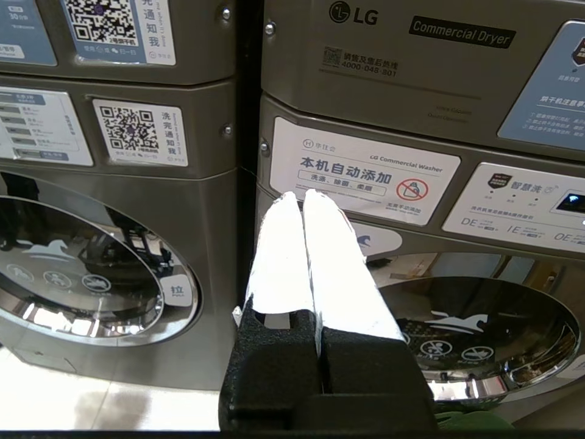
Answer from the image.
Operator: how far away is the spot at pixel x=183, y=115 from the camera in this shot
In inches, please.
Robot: approx. 17.1 inches
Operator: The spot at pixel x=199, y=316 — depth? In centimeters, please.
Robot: approx. 79.3 centimeters
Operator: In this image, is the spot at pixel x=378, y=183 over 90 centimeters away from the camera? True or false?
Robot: false
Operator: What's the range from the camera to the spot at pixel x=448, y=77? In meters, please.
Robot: approx. 0.340 meters
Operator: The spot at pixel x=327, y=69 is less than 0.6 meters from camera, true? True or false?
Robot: true
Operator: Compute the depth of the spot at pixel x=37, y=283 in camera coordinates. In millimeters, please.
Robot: approx. 746 millimeters
